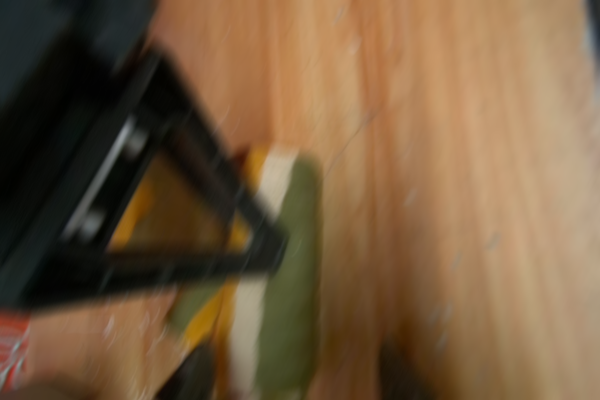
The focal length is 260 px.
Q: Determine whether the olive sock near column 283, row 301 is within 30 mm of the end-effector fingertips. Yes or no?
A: yes
